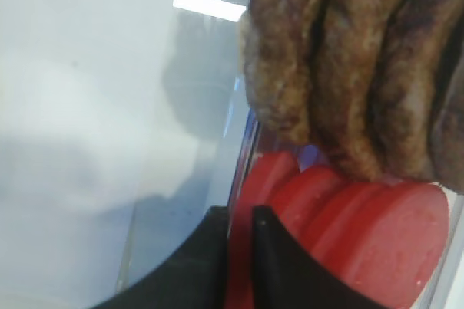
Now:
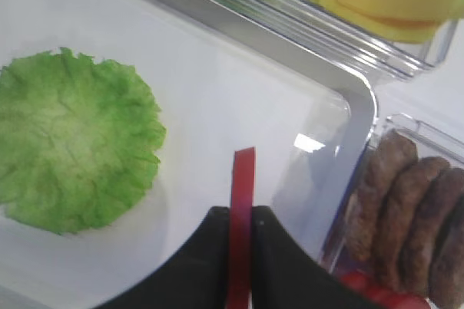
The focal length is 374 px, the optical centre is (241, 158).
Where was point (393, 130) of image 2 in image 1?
out of view
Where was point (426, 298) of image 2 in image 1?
[435, 182]
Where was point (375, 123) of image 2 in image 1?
out of view
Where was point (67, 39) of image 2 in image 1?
out of view
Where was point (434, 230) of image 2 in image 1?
[426, 54]
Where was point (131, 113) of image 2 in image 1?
out of view
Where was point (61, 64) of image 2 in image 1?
out of view
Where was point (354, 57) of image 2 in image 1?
out of view
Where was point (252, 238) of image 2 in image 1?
on the gripper
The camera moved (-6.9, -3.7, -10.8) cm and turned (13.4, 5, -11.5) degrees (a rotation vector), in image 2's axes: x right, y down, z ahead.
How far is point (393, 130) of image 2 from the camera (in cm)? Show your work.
In image 1: out of view, so can't triangulate
Depth by eye ≈ 24.2 cm
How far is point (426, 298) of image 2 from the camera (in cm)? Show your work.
In image 1: (435, 182)
Lens distortion: small
Corrected for the turn = (435, 182) rotated by (-13.4, -5, 11.5) degrees = (387, 306)
Disparity in x = 387 - 426 = -39 px
Pixels from centre = 387 - 241 = 146 px
Depth = (focal length * move right - pixels from centre * move ahead) / disparity = (374 * (-6.9) - 146 * (-10.8)) / (-39) = (-2580.6 - (-1576.8)) / (-39) = -1003.8 / (-39) = 25.7 cm
